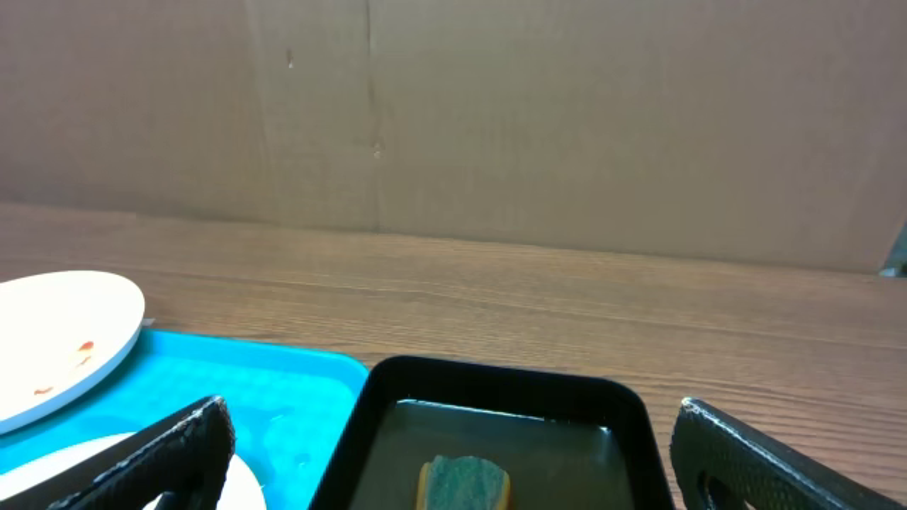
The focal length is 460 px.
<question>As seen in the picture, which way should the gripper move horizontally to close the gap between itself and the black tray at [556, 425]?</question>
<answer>Right</answer>
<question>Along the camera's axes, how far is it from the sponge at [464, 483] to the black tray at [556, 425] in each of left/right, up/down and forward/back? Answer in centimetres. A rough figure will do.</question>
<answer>7cm to the right, 0cm up and 8cm forward</answer>
